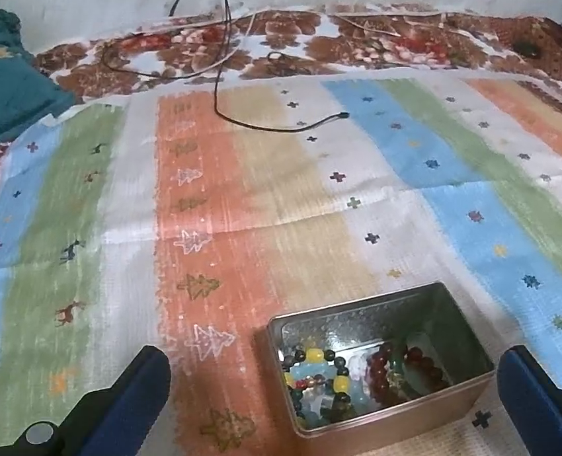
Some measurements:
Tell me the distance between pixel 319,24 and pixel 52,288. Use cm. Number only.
88.5

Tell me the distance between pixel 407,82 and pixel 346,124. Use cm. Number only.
26.4

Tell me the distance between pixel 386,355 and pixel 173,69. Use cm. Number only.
74.5

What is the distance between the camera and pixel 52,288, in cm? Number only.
38.0

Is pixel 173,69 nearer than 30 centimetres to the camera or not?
No

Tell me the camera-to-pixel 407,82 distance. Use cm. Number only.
78.8

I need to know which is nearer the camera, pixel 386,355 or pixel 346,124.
pixel 386,355

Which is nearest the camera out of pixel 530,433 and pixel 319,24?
pixel 530,433

